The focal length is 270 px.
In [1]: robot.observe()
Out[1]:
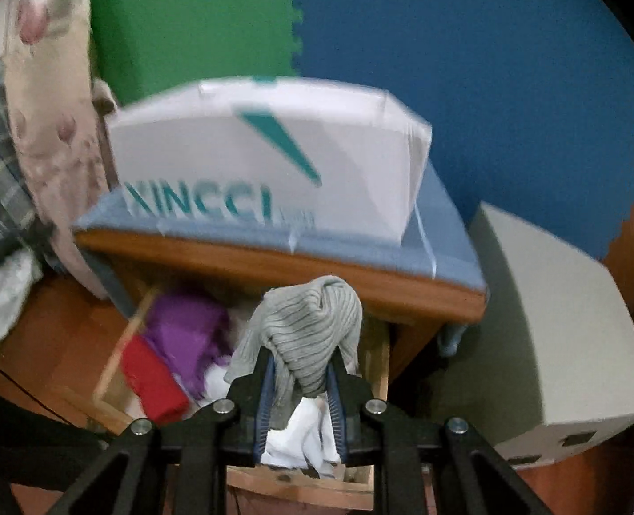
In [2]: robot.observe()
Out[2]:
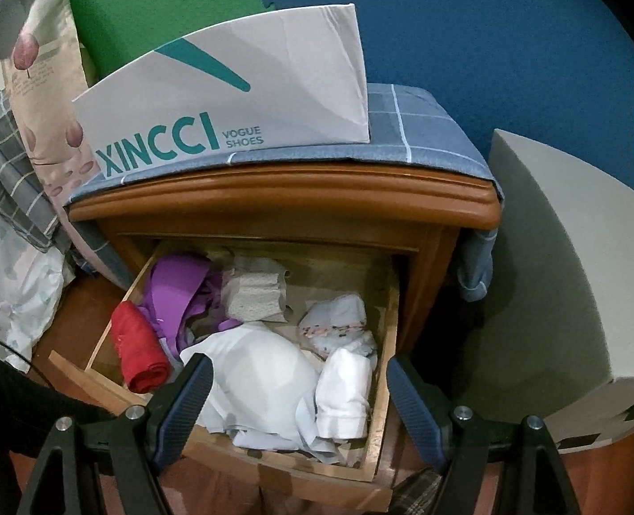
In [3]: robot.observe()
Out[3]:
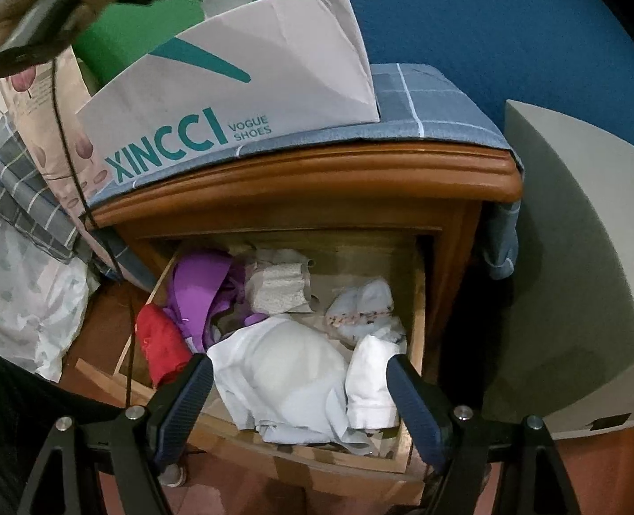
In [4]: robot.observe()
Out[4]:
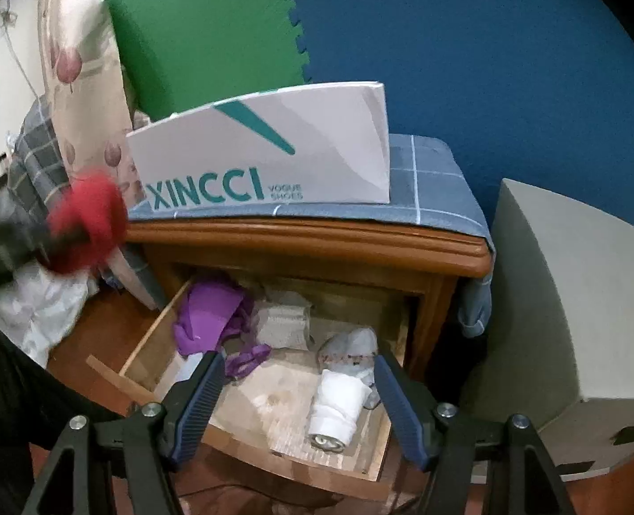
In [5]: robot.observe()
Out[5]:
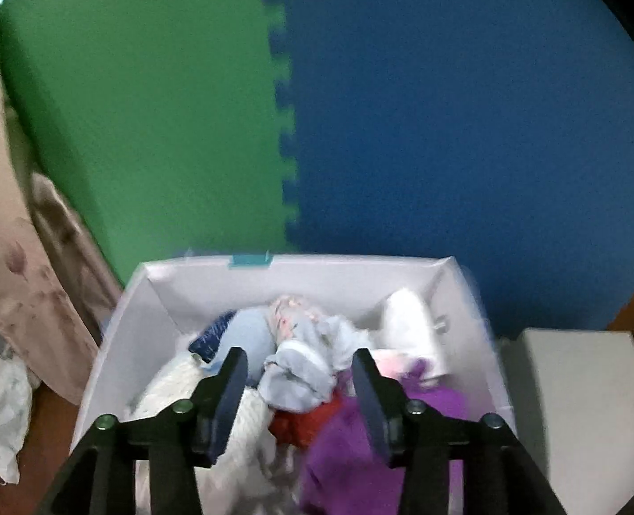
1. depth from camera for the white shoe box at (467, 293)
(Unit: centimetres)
Around 21.1 centimeters.
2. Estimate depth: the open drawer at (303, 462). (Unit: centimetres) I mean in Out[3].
Around 13.3 centimeters.
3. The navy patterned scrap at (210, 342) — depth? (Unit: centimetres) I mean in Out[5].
Around 23.5 centimeters.
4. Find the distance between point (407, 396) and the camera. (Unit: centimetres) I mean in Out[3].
Around 8.8 centimeters.
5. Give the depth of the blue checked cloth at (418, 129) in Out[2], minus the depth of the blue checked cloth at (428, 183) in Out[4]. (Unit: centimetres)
-6.8 centimeters.
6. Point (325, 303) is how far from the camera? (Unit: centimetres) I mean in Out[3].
Around 35.4 centimeters.
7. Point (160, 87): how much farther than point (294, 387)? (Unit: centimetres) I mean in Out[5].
Around 12.0 centimeters.
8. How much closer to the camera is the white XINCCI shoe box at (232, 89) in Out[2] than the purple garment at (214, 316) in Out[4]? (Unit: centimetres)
18.9 centimeters.
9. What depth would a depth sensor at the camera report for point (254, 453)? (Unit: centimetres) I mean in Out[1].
Around 5.8 centimeters.
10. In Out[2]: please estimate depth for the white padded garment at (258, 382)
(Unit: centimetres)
Around 24.3 centimeters.
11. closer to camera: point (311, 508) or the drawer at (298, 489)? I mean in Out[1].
The drawer at (298, 489).
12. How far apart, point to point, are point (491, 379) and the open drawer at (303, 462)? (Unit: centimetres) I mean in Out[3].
Around 34.6 centimeters.
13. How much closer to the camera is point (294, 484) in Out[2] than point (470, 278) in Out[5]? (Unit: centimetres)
32.7 centimeters.
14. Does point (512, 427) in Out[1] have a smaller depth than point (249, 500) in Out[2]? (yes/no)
Yes.
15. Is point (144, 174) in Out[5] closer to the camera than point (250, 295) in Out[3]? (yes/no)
No.
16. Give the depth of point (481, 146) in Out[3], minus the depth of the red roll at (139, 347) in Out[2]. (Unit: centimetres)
-10.7 centimeters.
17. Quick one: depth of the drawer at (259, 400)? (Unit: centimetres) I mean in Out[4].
Around 32.8 centimeters.
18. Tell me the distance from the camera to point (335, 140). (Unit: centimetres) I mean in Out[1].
Around 17.8 centimeters.
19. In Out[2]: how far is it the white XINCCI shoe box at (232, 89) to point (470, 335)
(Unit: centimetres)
Around 45.0 centimeters.
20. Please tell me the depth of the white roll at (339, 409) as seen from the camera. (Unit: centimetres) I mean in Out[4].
Around 26.1 centimeters.
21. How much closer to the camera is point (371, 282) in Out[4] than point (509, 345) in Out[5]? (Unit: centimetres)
10.3 centimeters.
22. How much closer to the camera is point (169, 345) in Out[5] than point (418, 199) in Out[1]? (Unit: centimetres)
5.2 centimeters.
